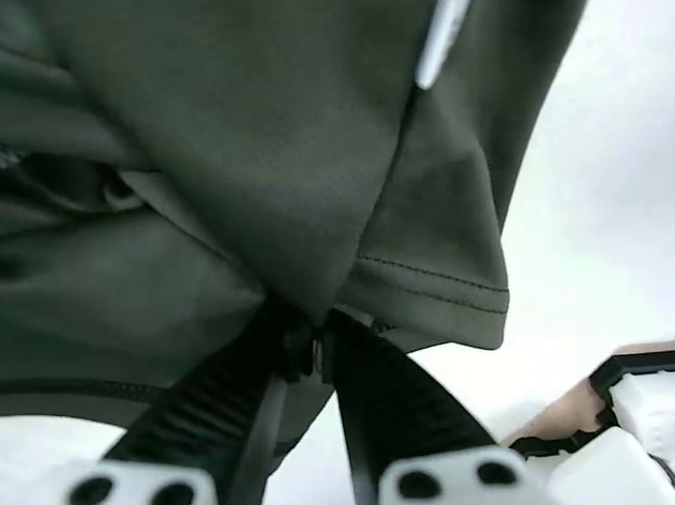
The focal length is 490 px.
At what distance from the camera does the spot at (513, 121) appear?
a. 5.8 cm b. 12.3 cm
b
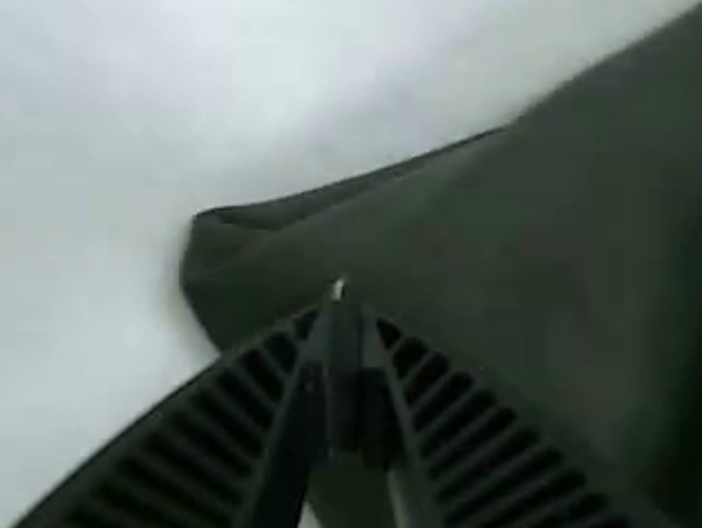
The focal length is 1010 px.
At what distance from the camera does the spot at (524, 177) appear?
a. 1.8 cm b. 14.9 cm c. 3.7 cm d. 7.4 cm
b
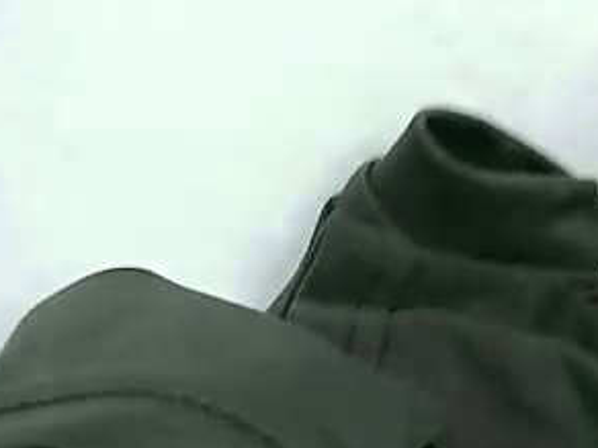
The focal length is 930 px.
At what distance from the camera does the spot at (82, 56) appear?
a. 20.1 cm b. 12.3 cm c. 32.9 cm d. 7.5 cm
a
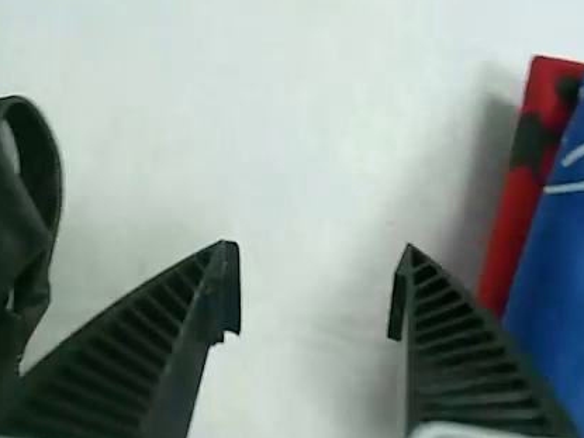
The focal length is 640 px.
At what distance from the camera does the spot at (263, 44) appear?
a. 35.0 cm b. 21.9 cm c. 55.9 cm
b
